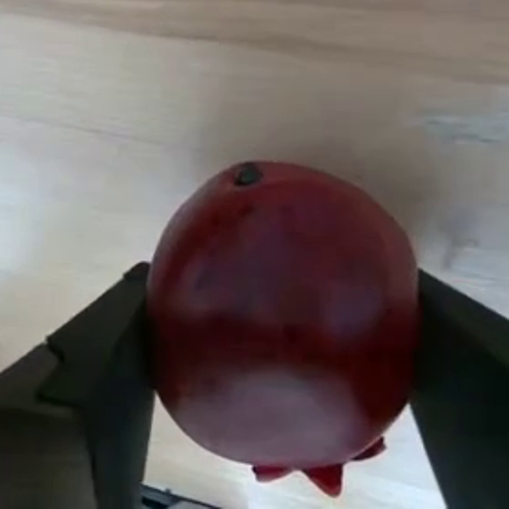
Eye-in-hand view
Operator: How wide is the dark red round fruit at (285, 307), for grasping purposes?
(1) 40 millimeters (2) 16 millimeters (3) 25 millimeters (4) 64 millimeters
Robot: 1
